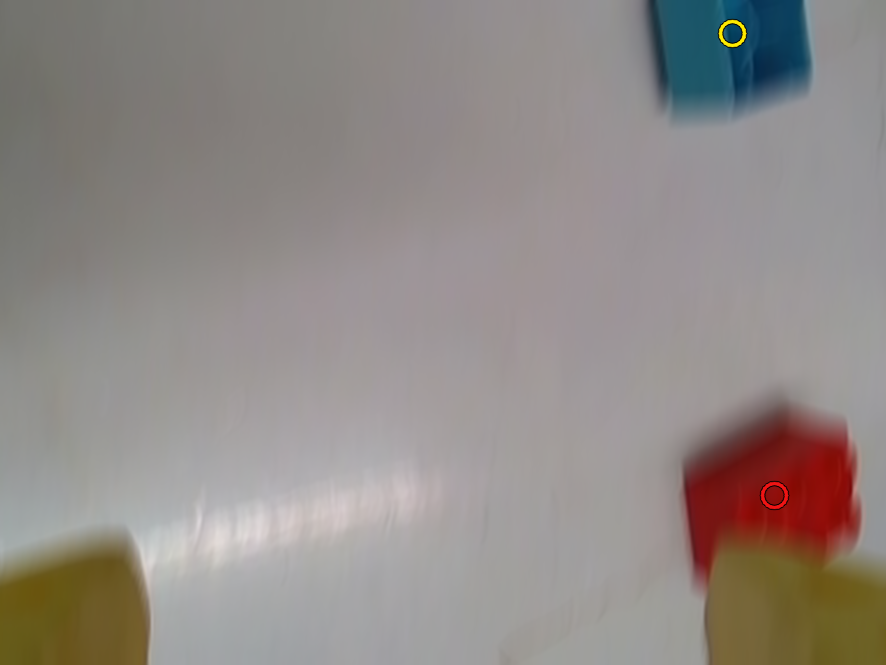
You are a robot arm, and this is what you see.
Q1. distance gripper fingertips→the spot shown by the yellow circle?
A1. 181 mm in a straight line.

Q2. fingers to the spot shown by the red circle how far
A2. It measures 178 mm.

